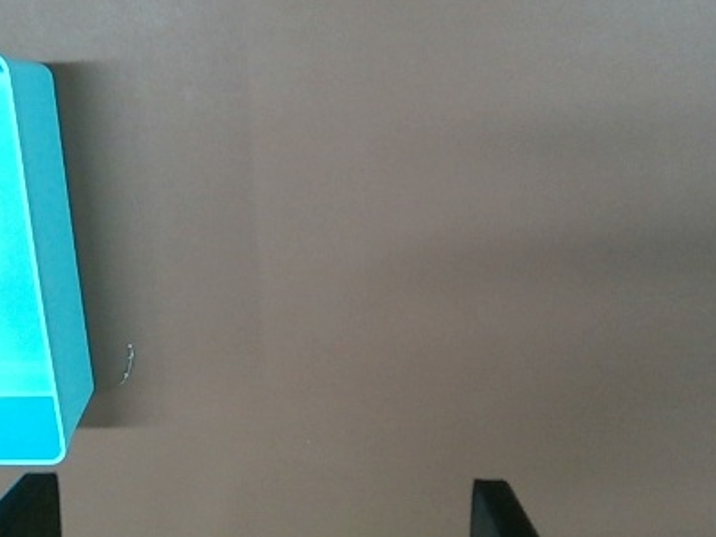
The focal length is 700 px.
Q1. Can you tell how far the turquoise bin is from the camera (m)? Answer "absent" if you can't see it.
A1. 0.571 meters

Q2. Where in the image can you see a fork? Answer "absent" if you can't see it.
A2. absent

